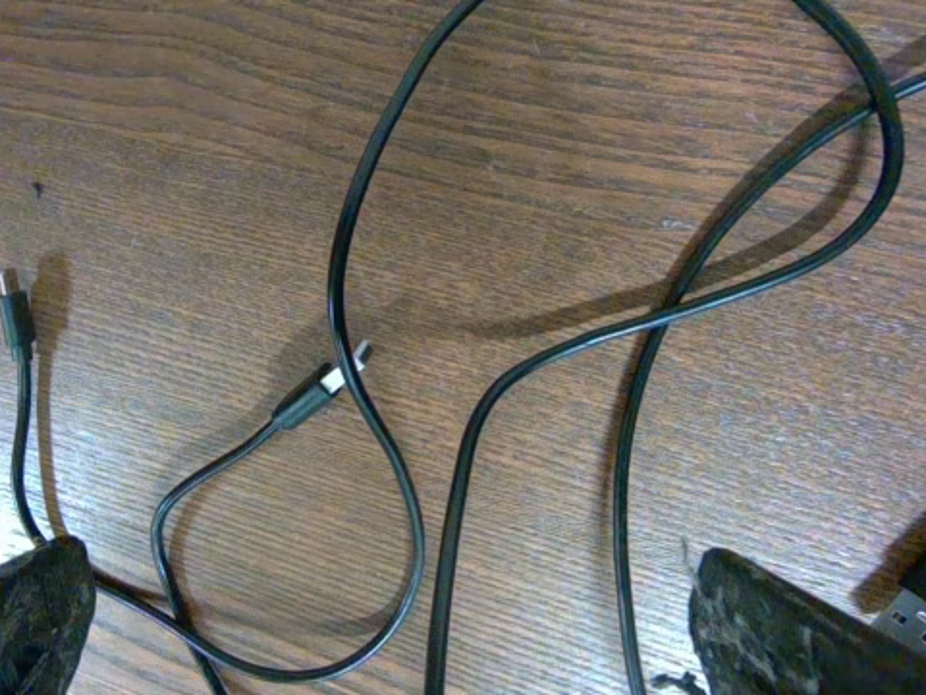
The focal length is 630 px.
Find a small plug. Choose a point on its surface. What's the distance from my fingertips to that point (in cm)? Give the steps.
Where the fingertips would meet: at (396, 575), depth ≈ 9.5 cm
Small plug: at (14, 302), depth ≈ 18.7 cm
Forward = object depth − fingertip depth = 18.7 − 9.5 = 9.2 cm
Right of the fingertips ≈ -11.5 cm
Down from the fingertips ≈ -4.8 cm
Straight-line distance = √(forward² + right² + down²) = √(9.2² + (-11.5)² + (-4.8)²) = 15.5 cm
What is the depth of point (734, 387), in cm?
15.2
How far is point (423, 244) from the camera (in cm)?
16.6
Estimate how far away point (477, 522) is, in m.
0.169
